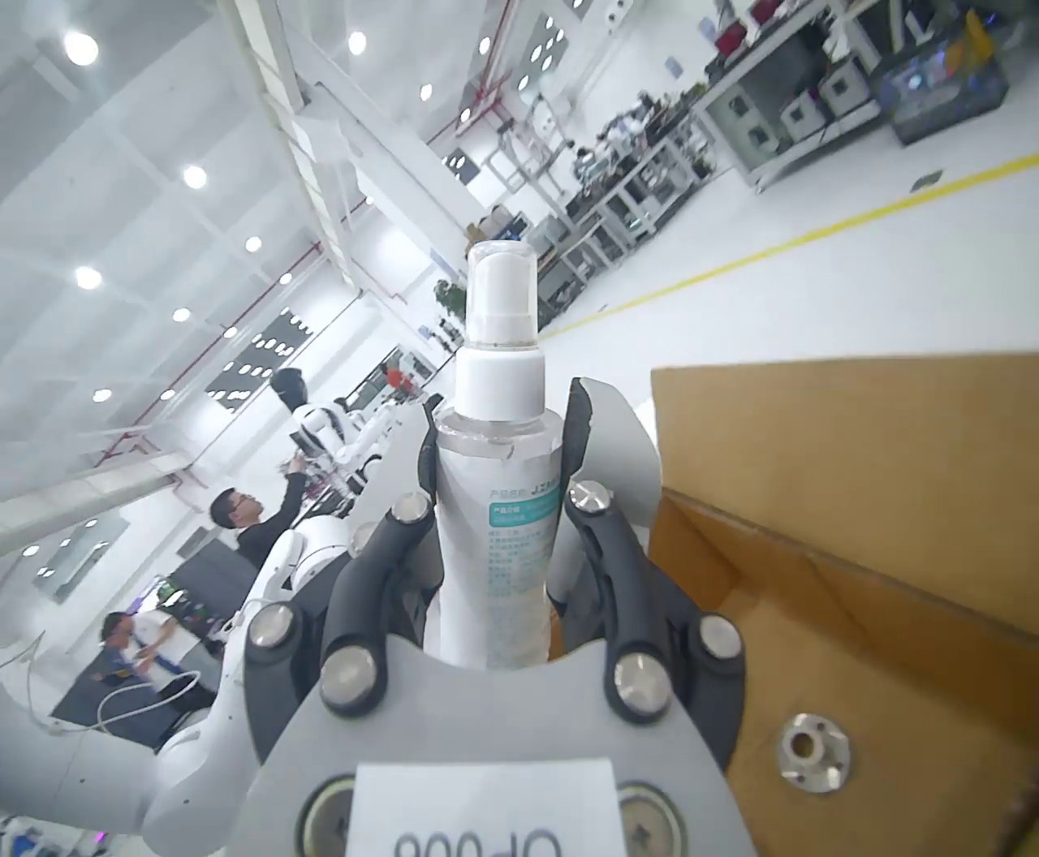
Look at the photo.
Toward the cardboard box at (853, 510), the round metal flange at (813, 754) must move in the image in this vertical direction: up.
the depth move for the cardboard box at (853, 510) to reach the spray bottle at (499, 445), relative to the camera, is closer
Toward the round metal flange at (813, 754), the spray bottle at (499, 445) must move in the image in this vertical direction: down.
